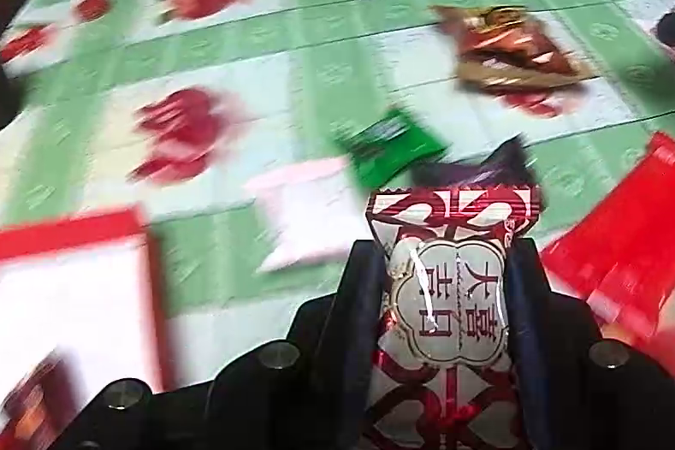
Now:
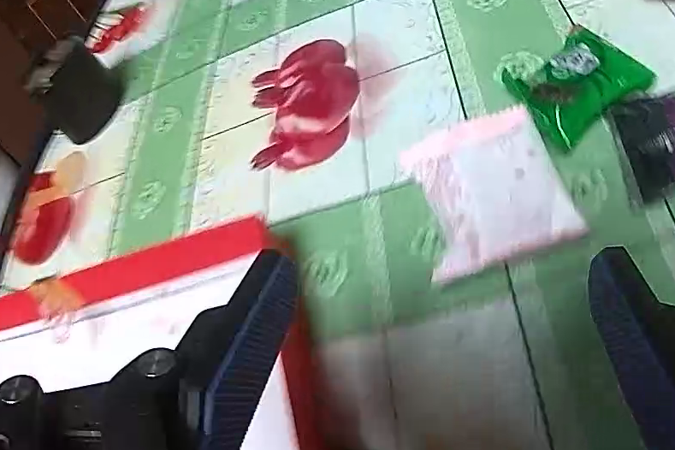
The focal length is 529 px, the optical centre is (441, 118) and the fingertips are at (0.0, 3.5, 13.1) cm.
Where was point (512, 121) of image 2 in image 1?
[333, 167]
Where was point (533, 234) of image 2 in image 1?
[335, 245]
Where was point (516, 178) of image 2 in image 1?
[327, 206]
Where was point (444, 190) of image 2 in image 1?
[274, 209]
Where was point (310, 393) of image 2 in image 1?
[161, 346]
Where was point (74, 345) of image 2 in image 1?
out of view
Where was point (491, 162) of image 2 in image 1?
[311, 193]
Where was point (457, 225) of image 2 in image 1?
[280, 234]
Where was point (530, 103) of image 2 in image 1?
[349, 155]
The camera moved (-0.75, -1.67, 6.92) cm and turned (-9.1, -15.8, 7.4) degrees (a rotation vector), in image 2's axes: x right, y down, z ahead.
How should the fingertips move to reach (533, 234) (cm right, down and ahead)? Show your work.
Match in image 1: (335, 245)
Lens distortion: small
With the camera's turn undone = (335, 245) rotated by (9.1, 15.8, -7.4) degrees = (494, 160)
Shift in y = 160 − 234 = -74 px
Pixels from centre = 160 − 118 = 42 px
Depth = (focal length × move down − pixels from centre × move ahead) ÷ shift = (529 × (-1.67) − 42 × 6.92) ÷ (-74) = (-883.43 − 290.64) ÷ (-74) = -1174.07 ÷ (-74) = 15.9 cm
Right of the camera = (x − centre x) × depth ÷ focal length = (533 − 441) × 15.9 ÷ 529 = 2.8 cm
Down from the camera = (y − centre y) × depth ÷ focal length = (234 − 118) × 15.9 ÷ 529 = 3.5 cm
From the fingertips = (right, down, depth) − fingertips = (2.8, 3.5, 15.9) − (0.0, 3.5, 13.1) = (2.8, 0.0, 2.8) cm
Between the fingers? no
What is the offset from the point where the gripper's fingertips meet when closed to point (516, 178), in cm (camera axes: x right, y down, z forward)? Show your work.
Match in image 1: (327, 206)
Lens distortion: small
With the camera's turn undone = (327, 206) rotated by (9.1, 15.8, -7.4) degrees = (482, 124)
Shift in y = 124 − 178 = -54 px
Pixels from centre = 124 − 118 = 6 px
Depth = (focal length × move down − pixels from centre × move ahead) ÷ shift = (529 × (-1.67) − 6 × 6.92) ÷ (-54) = (-883.43 − 41.52) ÷ (-54) = -924.95 ÷ (-54) = 17.1 cm
Right of the camera = (x − centre x) × depth ÷ focal length = (516 − 441) × 17.1 ÷ 529 = 2.4 cm
Down from the camera = (y − centre y) × depth ÷ focal length = (178 − 118) × 17.1 ÷ 529 = 1.9 cm
From the fingertips = (right, down, depth) − fingertips = (2.4, 1.9, 17.1) − (0.0, 3.5, 13.1) = (2.4, -1.6, 4.0) cm
Between the fingers? no
